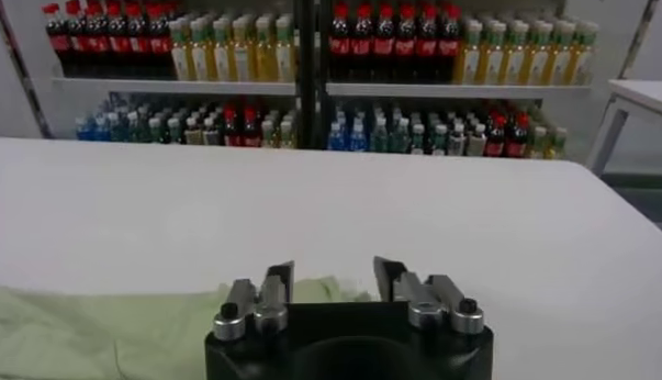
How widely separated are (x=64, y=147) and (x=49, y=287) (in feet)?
1.178

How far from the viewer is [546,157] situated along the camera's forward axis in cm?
131.6

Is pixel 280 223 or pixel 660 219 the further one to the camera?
pixel 660 219

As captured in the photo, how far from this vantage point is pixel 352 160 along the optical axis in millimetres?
568

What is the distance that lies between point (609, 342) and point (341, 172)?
35.0cm

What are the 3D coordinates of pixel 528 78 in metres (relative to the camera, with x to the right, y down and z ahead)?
(0.658, -0.370, 1.211)

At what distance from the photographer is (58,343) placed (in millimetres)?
283

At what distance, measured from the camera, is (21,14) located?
1.567 metres

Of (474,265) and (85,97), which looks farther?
(85,97)

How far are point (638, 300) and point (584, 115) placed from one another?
1.324 meters

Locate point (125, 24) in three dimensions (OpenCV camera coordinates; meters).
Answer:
(-0.696, -0.559, 1.220)

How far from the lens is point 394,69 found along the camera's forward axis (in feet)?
4.074

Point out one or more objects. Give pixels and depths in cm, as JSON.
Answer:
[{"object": "cloth", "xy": [93, 333], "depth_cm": 29.3}]

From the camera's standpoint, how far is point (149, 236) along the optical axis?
15.77 inches

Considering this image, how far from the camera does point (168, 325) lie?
0.301 meters

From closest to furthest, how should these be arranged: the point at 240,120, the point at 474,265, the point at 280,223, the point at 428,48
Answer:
1. the point at 474,265
2. the point at 280,223
3. the point at 428,48
4. the point at 240,120

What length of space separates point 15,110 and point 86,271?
2385 mm

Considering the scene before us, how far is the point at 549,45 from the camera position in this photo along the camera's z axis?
1167mm
